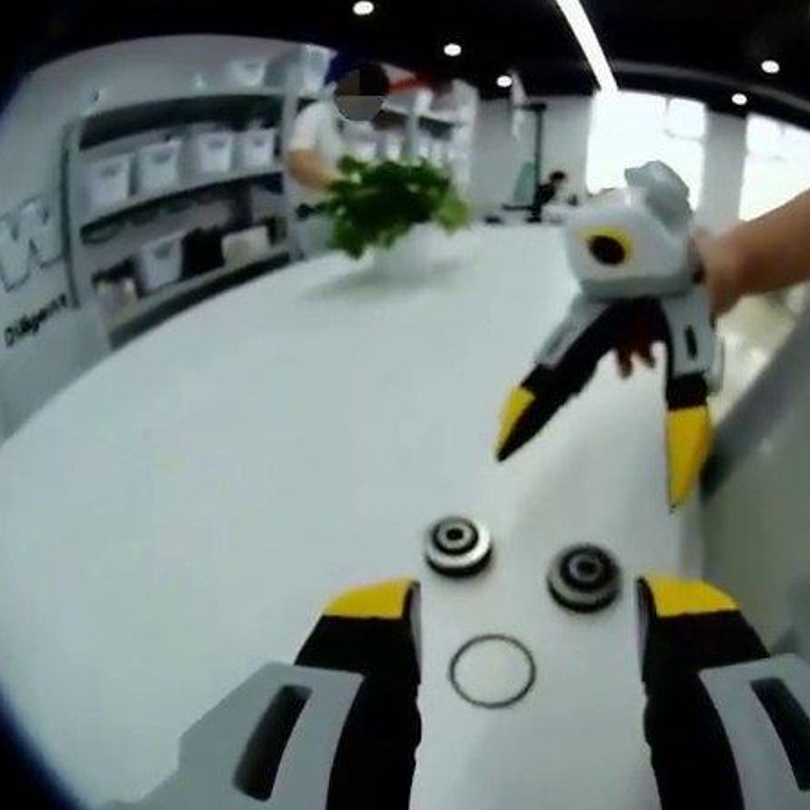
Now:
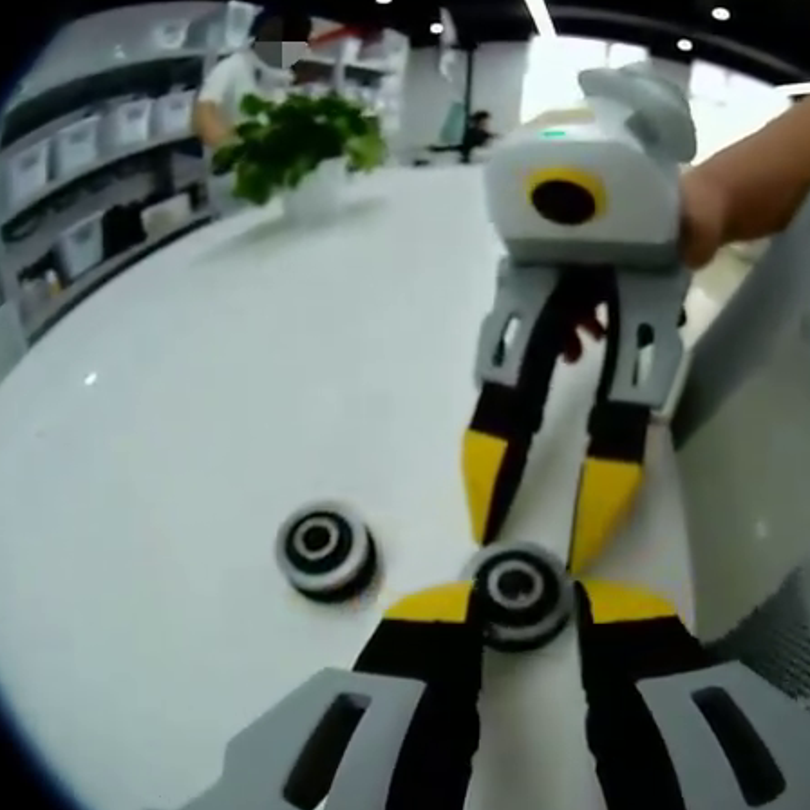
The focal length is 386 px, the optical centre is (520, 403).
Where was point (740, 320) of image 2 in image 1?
[762, 396]
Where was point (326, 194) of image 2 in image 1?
[416, 254]
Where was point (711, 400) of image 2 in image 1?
[738, 458]
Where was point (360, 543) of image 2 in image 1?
[485, 539]
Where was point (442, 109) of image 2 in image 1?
[513, 168]
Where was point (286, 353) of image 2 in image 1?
[405, 401]
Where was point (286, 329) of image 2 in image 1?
[401, 381]
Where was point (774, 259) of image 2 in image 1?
[790, 347]
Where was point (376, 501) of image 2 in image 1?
[490, 516]
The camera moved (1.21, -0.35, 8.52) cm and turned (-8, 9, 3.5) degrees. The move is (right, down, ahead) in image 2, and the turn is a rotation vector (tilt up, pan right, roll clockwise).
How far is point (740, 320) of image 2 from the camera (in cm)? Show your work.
Same point in image 1: (762, 396)
Lens distortion: too large to triangulate
Estimated depth ≈ 22.3 cm
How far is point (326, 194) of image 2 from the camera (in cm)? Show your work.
Same point in image 1: (416, 254)
Lens distortion: too large to triangulate
Estimated depth ≈ 59.7 cm
